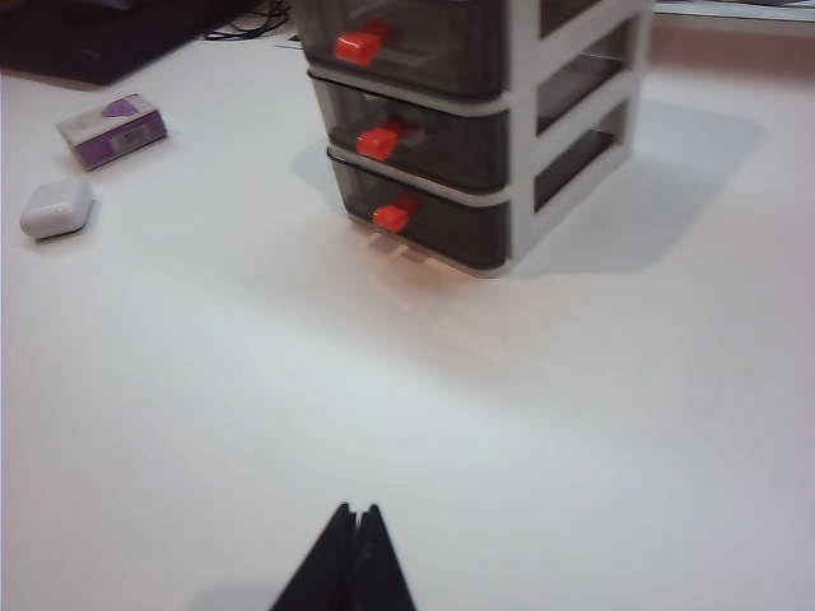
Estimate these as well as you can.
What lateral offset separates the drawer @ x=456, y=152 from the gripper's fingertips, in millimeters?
24 millimeters to the right
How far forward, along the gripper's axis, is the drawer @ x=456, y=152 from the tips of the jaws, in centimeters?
~20.9 centimeters
